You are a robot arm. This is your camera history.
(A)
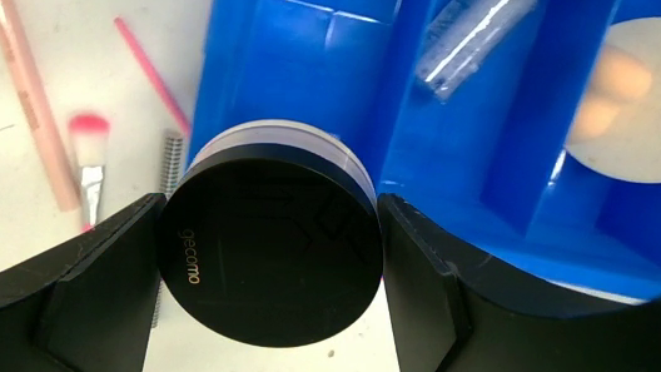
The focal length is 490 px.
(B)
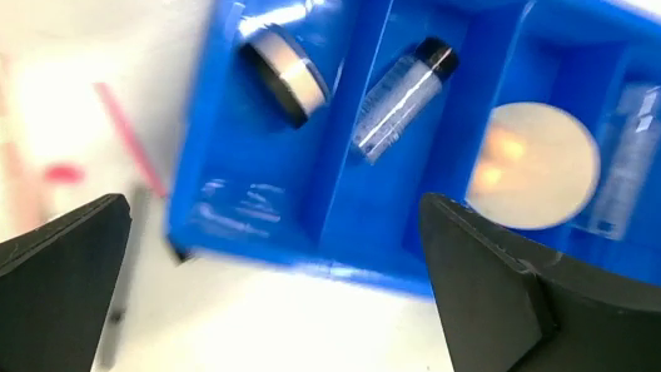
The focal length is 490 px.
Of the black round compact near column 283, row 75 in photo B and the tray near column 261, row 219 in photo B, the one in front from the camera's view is the black round compact.
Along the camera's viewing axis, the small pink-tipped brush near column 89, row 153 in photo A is 292mm out.
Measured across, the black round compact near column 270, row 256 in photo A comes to 57mm.
